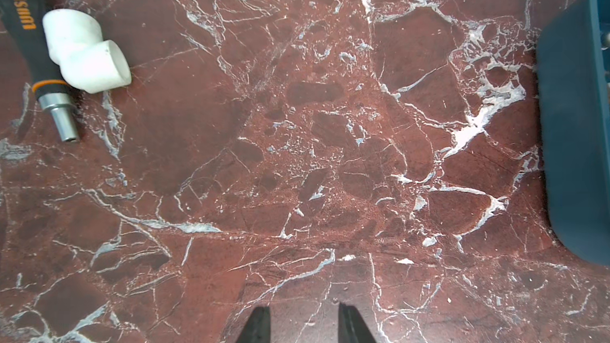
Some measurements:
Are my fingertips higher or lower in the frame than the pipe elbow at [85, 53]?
lower
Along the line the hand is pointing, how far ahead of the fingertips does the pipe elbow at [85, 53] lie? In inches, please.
6.4 inches
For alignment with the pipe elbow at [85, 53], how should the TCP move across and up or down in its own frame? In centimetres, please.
17.0 centimetres to the left; 6.4 centimetres up
